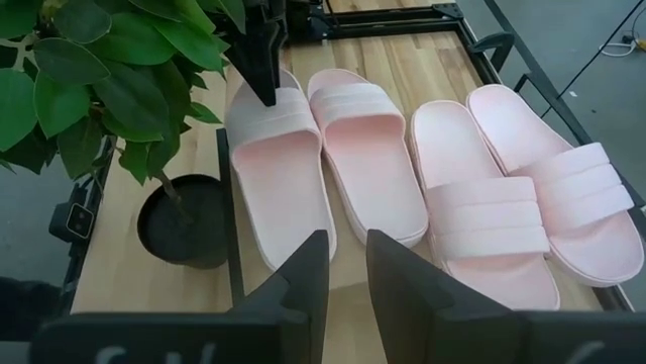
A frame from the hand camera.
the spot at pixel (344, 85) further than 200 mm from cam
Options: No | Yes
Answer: Yes
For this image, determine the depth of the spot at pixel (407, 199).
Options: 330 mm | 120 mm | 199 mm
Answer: 330 mm
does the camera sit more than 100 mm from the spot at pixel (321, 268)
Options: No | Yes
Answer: No
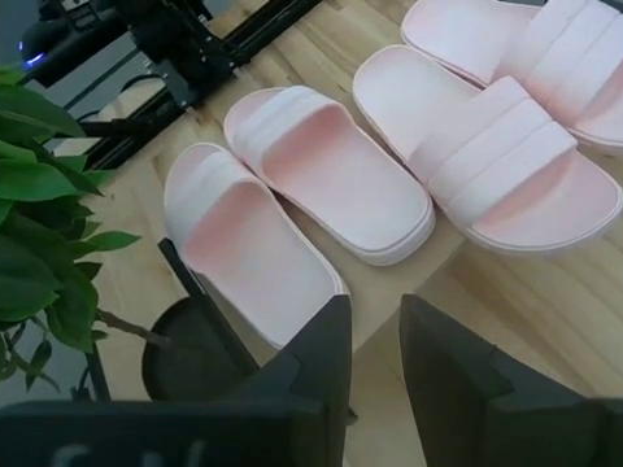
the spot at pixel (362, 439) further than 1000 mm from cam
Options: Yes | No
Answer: No
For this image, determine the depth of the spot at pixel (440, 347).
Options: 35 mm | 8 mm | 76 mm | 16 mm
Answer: 76 mm
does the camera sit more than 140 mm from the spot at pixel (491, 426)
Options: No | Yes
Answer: No
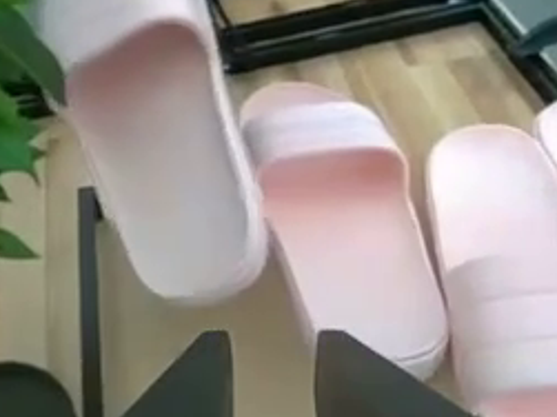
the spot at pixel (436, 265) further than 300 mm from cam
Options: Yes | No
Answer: Yes
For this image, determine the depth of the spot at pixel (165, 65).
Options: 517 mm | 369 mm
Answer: 369 mm
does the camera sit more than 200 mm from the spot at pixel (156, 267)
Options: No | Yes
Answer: Yes
